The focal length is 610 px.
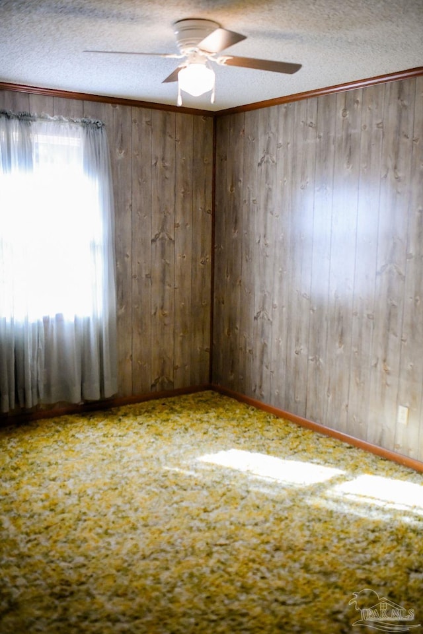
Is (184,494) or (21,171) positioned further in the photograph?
(21,171)

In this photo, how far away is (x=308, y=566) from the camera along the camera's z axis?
283 cm

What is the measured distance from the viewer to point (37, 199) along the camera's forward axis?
14.7 ft

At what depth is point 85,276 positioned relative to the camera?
476 centimetres

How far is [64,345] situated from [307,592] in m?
2.79

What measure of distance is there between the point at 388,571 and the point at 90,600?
53.1 inches

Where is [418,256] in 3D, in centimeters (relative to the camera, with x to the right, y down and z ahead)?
(130, -38, 380)

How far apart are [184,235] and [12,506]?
9.21 ft

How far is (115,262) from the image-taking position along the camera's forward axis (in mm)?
4938

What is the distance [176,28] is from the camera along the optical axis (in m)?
2.95

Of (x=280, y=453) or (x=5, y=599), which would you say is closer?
(x=5, y=599)

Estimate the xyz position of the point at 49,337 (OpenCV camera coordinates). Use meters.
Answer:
(-1.25, 0.16, 4.69)

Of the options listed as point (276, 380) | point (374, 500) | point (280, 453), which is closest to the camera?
point (374, 500)

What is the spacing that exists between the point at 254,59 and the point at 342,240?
1775 millimetres

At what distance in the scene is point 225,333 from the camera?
5520mm

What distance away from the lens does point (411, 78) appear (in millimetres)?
3740

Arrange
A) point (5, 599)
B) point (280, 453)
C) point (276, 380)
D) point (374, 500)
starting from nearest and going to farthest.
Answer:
point (5, 599) → point (374, 500) → point (280, 453) → point (276, 380)

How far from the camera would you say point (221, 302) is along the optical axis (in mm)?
5516

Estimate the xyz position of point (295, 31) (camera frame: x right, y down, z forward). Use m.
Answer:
(0.41, -1.41, 2.98)

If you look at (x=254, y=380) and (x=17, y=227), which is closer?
(x=17, y=227)

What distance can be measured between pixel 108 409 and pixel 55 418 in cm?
46

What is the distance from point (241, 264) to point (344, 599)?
10.4 feet

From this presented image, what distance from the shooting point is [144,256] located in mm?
5152
